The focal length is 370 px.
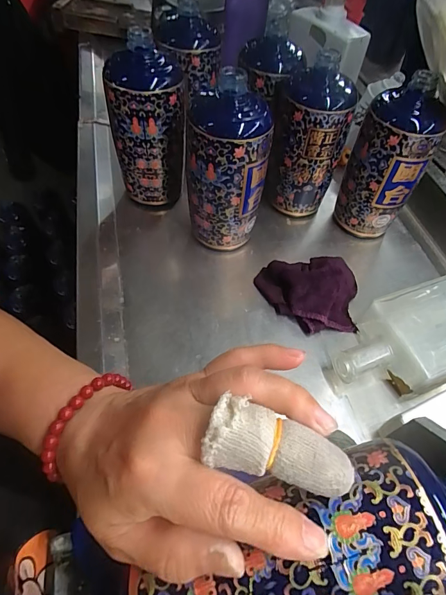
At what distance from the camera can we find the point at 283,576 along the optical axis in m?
0.170

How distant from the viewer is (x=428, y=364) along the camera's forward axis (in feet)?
1.053

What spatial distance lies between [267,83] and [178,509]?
41.5 cm

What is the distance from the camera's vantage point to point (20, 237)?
3.314 feet

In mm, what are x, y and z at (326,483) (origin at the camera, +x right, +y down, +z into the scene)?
(44, 78, 159)

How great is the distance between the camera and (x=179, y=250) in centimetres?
44.7

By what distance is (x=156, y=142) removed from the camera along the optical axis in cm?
39.1

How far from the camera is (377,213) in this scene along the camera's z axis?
1.392 feet

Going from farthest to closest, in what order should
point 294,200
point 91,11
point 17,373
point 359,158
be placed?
point 91,11
point 294,200
point 359,158
point 17,373

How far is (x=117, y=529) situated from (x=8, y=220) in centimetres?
108.3

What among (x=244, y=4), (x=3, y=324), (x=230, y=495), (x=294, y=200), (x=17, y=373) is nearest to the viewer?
(x=230, y=495)

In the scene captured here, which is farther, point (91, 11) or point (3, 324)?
point (91, 11)

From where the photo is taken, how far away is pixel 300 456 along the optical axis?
0.519 feet

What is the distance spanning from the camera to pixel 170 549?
0.540 feet

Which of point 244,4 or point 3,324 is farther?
point 244,4

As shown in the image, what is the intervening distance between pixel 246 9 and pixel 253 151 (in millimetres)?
451

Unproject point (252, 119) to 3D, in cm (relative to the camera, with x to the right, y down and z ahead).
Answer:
(2.7, -16.0, 32.0)

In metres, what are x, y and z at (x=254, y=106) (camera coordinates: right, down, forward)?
(0.029, -0.173, 0.321)

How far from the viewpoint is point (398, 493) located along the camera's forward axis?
6.94 inches

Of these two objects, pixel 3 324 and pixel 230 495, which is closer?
pixel 230 495

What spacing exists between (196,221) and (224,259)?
0.198 feet

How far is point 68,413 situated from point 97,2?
0.890 meters

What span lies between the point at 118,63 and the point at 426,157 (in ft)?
1.074
